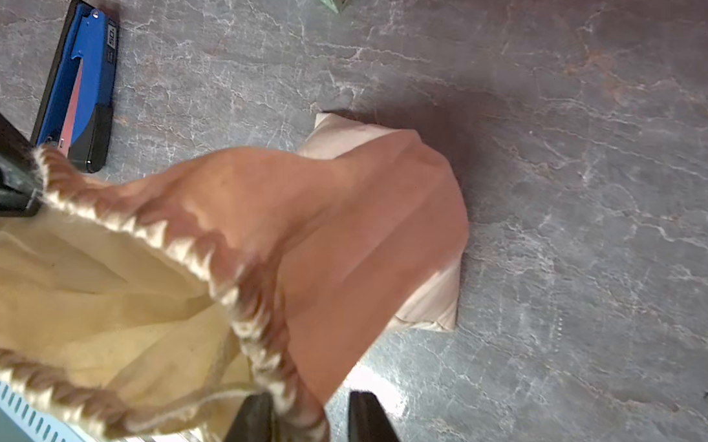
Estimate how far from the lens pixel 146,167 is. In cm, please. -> 40.3 cm, roughly.
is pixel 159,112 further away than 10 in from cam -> Yes
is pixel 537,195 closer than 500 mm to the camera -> Yes
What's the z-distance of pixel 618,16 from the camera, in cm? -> It's about 32.7 cm away.
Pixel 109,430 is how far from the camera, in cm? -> I'd estimate 11.0 cm.
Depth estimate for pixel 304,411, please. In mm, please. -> Around 97 mm.
